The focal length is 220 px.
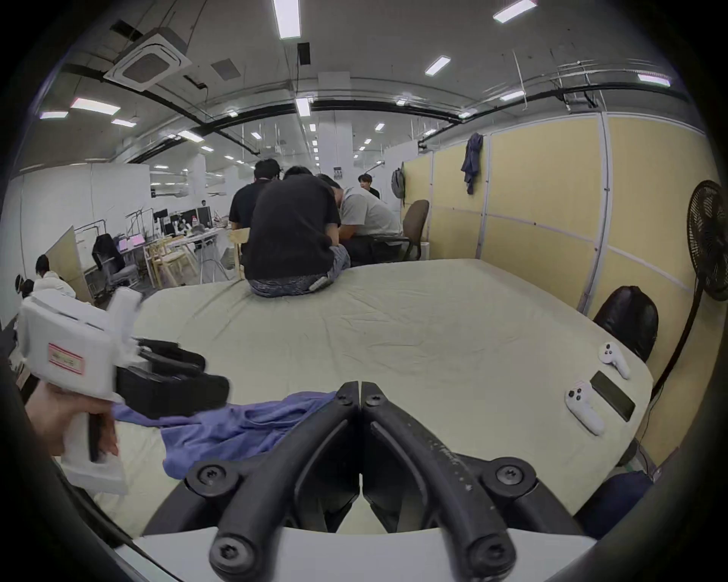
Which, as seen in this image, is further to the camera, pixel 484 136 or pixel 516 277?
pixel 484 136

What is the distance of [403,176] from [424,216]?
1887 millimetres

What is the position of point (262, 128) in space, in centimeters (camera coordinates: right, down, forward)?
(-354.3, -566.7, 547.9)

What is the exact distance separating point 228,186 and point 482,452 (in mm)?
8823

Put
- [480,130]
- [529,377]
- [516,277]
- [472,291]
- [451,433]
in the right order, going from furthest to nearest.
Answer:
1. [480,130]
2. [516,277]
3. [472,291]
4. [529,377]
5. [451,433]

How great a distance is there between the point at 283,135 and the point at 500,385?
8531 millimetres

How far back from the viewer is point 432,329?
0.56 m

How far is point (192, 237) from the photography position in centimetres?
134.5

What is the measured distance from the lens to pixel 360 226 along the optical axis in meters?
1.41

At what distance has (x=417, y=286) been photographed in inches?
32.43

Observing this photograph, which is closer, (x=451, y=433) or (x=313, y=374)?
(x=451, y=433)

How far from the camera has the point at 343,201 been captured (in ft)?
4.30

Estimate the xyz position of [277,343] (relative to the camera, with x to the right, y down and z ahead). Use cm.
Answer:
(-22.8, 13.6, 52.3)

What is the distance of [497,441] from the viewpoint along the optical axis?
24.9 cm

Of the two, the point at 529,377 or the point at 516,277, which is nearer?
the point at 529,377

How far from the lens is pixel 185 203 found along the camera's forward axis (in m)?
5.10

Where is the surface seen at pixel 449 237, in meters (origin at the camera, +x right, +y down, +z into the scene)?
(0.858, -0.551, 2.012)

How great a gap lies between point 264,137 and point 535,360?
8854 mm

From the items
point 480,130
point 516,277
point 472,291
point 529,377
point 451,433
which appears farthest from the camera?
point 480,130

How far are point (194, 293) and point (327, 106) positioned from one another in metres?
6.15

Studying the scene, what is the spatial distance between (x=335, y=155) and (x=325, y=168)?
1.694 ft

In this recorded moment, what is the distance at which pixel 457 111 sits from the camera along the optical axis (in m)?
5.07

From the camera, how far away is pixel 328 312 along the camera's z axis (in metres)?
0.67
